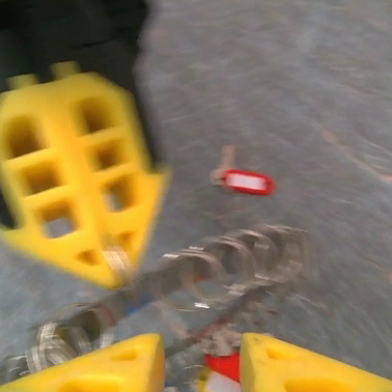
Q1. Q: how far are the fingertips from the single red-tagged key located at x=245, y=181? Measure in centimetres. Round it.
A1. Estimated at 28 centimetres.

